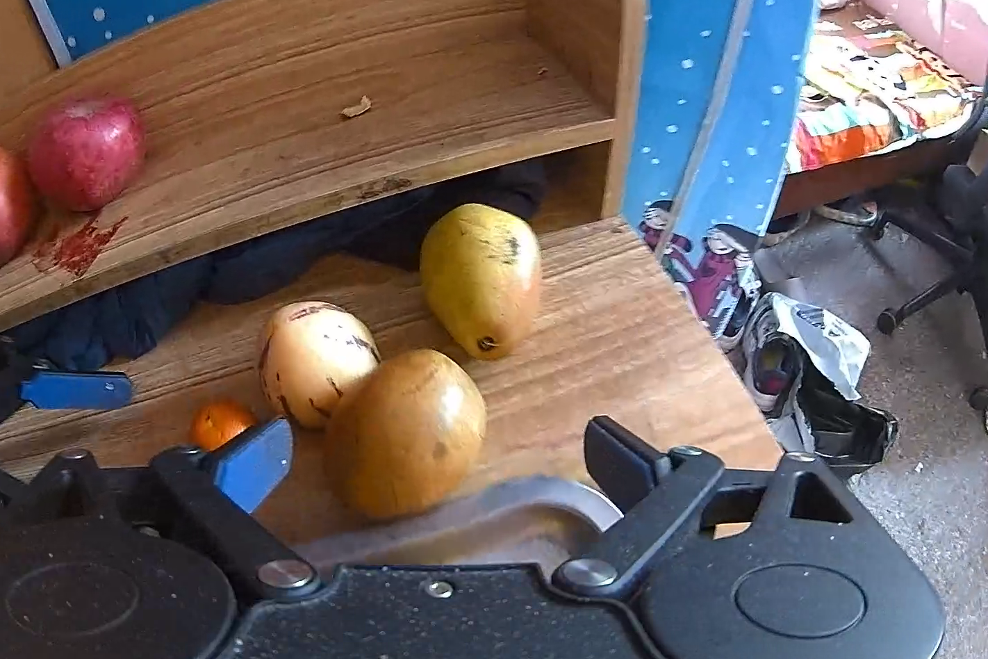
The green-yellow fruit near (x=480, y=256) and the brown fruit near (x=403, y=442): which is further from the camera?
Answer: the green-yellow fruit
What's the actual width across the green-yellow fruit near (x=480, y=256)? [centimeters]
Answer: 5.1 centimeters
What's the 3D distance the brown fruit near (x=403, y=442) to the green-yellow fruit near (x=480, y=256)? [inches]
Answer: 3.2 inches
